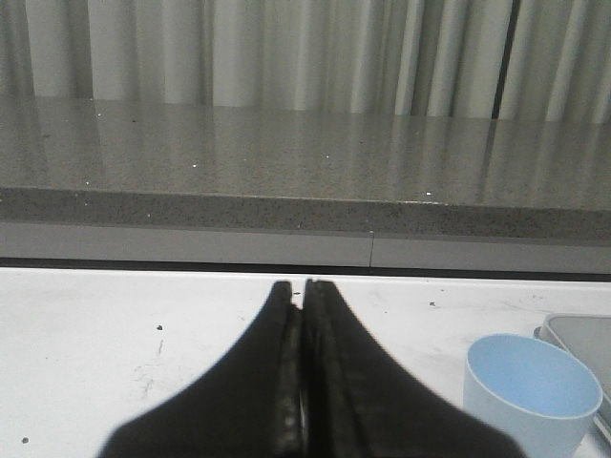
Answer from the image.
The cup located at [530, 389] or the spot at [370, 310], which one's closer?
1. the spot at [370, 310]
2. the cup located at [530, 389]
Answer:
2
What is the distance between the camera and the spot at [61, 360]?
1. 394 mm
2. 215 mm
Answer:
1
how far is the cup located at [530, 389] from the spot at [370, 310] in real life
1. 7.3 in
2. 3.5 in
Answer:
1
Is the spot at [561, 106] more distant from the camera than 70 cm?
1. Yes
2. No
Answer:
1
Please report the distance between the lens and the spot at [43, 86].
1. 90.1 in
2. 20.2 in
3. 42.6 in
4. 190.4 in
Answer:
3
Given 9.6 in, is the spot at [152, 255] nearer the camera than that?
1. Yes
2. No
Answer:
2
